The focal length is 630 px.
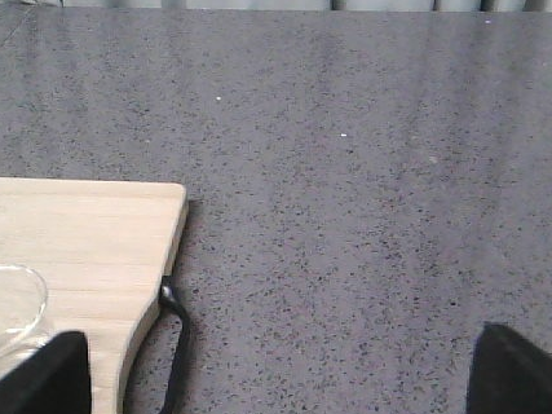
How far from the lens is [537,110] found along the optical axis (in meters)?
0.522

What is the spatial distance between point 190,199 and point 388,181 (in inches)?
5.54

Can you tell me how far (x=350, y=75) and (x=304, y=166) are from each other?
146 millimetres

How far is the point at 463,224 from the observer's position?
0.415 m

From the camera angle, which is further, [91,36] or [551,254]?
[91,36]

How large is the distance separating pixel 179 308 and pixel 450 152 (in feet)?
0.810

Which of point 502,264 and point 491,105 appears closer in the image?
point 502,264

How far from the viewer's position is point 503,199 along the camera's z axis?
433 millimetres

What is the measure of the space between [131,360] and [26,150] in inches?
9.12

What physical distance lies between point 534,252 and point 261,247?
0.558 ft

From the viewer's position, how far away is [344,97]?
54.3cm

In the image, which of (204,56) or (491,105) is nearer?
(491,105)

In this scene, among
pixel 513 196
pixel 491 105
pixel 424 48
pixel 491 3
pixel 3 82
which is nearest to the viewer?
pixel 513 196

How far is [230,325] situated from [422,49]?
1.234ft

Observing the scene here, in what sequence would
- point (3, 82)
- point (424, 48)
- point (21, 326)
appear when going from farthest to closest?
point (424, 48)
point (3, 82)
point (21, 326)

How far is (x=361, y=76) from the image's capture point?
0.571 m

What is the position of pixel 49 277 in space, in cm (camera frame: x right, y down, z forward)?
(-12.6, 3.9, 35.8)

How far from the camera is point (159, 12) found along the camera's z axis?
68.4cm

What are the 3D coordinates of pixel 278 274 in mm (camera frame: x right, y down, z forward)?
(2, 41, 381)

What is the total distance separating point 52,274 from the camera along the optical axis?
0.360 meters

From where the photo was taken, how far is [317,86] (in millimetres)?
560

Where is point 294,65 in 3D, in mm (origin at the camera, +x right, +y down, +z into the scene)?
(17, -132, 590)

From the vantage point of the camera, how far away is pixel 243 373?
1.076ft
